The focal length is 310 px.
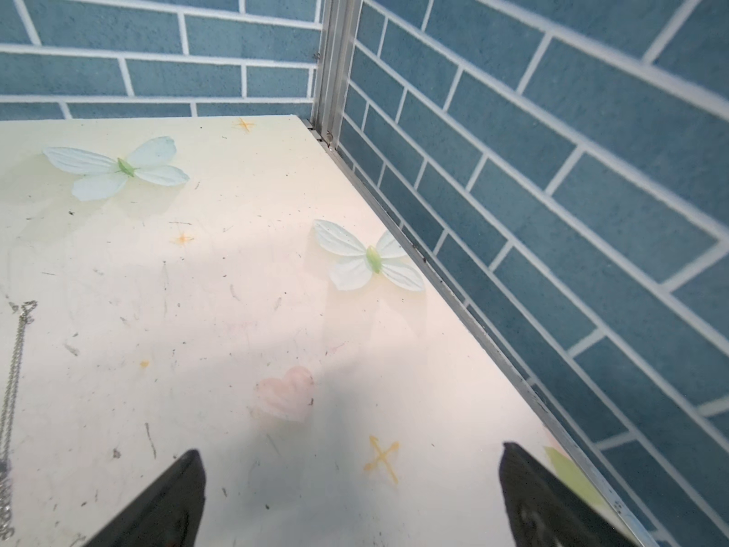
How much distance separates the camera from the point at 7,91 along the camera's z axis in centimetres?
27.9

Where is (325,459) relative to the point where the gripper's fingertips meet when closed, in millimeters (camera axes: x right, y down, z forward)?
(-17, 49, 84)

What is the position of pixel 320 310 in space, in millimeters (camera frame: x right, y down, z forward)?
(-36, 28, 243)

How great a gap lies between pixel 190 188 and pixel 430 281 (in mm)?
254

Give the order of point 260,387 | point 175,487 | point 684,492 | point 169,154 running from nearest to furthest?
1. point 175,487
2. point 260,387
3. point 684,492
4. point 169,154

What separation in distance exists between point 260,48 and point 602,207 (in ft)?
1.213

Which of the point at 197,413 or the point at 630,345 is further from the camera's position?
the point at 630,345

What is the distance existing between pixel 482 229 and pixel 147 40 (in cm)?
37.9

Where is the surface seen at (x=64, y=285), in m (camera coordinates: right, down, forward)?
(-0.206, 0.008, 0.196)

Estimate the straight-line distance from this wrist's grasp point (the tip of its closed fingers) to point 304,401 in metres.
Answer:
0.109

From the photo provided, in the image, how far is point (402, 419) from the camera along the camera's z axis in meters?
0.207

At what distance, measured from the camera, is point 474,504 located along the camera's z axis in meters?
0.186

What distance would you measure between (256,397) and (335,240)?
0.517 feet

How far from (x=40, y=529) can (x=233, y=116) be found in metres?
0.396

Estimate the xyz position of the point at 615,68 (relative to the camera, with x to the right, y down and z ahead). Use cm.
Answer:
(15.9, -12.2, 21.2)

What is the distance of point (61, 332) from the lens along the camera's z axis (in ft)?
0.582

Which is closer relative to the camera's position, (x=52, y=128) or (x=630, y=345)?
(x=630, y=345)

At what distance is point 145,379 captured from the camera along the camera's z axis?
0.573 feet

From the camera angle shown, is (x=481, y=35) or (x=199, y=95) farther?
(x=199, y=95)

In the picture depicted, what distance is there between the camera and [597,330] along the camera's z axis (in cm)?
24.7

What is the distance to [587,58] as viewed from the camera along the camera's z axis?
223mm

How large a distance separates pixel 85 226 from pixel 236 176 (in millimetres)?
139

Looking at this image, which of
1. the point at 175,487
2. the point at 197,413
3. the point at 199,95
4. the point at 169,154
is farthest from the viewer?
the point at 199,95

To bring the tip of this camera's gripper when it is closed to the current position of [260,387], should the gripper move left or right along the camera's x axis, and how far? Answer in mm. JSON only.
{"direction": "left", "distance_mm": 62}

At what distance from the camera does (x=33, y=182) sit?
24.2 centimetres

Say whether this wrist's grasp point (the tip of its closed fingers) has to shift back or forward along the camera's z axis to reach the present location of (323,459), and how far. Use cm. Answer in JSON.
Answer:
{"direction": "forward", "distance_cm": 8.4}

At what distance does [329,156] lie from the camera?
1.298 feet
